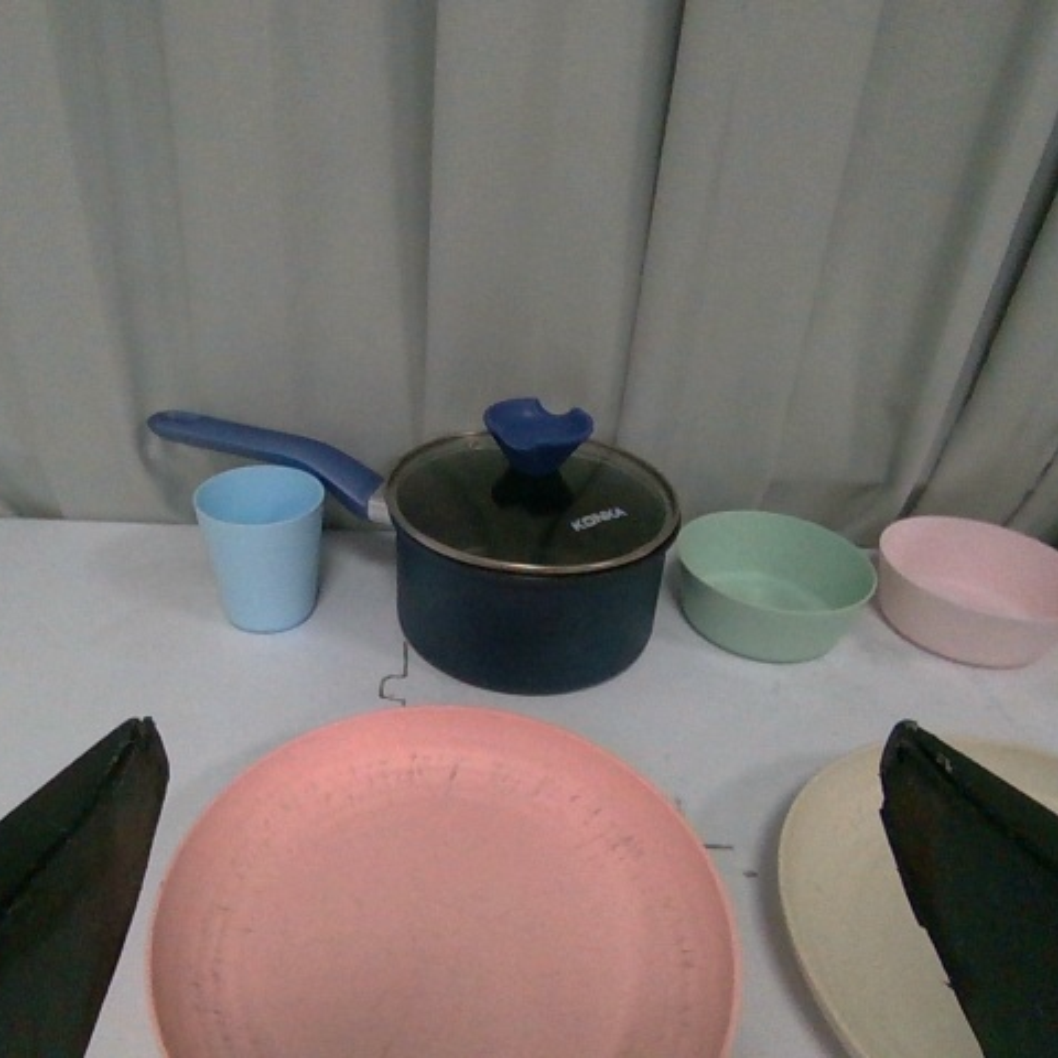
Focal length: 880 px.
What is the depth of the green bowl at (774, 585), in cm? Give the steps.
Real size ≈ 11.8 cm
Edges: (679, 586), (873, 586)
Size in pixels = 873 - 679 = 194 px
Depth = focal length × real size / size in pixels = 880 × 11.8 / 194 = 53.5 cm
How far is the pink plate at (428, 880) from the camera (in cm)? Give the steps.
Real size ≈ 22.3 cm
Edges: (164, 881), (719, 881)
Size in pixels = 719 - 164 = 555 px
Depth = focal length × real size / size in pixels = 880 × 22.3 / 555 = 35.4 cm
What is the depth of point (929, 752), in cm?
9.1
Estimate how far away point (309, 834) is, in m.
0.403
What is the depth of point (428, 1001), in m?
0.340
